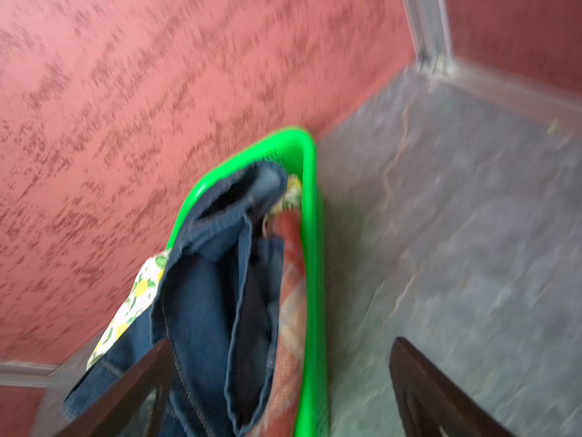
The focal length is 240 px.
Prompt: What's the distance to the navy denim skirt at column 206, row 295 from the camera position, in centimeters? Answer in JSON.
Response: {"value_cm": 22.1}

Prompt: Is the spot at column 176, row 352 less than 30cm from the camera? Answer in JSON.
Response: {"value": true}

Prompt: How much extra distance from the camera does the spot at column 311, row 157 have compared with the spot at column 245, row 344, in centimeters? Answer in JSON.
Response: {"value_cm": 8.0}

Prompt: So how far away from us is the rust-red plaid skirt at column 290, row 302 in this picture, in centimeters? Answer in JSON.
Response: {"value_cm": 17.7}

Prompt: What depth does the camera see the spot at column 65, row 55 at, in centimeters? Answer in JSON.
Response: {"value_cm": 28.4}

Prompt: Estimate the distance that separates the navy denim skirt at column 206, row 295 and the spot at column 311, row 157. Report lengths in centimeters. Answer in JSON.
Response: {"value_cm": 17.1}

